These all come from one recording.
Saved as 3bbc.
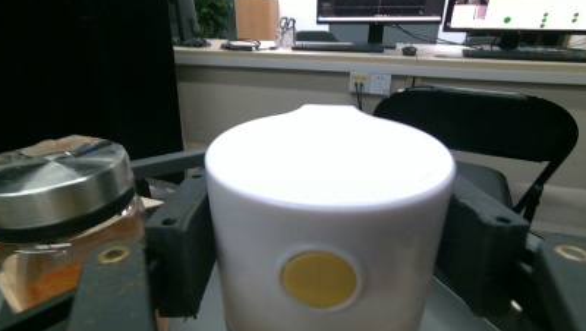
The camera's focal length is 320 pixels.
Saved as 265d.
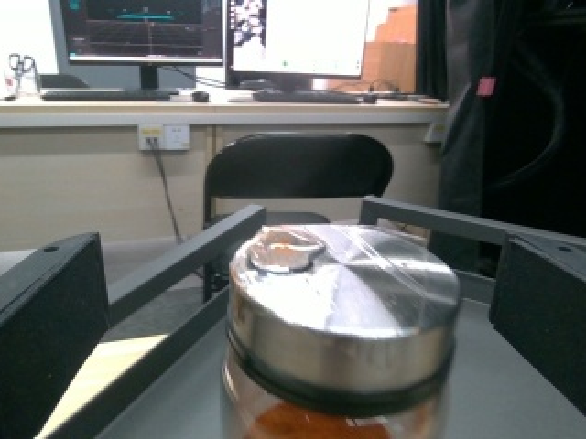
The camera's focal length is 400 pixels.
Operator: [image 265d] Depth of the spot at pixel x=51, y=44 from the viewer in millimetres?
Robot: 3052 millimeters
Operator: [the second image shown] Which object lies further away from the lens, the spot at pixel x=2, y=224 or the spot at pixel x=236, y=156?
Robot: the spot at pixel x=2, y=224
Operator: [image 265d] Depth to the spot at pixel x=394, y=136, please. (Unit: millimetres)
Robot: 1722 millimeters
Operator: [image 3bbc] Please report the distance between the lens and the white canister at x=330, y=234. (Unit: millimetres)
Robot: 59 millimeters
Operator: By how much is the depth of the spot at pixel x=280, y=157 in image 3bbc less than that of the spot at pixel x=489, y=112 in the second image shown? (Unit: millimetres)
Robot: 1294 millimeters
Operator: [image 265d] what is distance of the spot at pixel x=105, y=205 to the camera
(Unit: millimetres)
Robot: 1385 millimeters
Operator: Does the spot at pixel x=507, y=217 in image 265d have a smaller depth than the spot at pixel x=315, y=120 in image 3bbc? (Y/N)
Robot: N
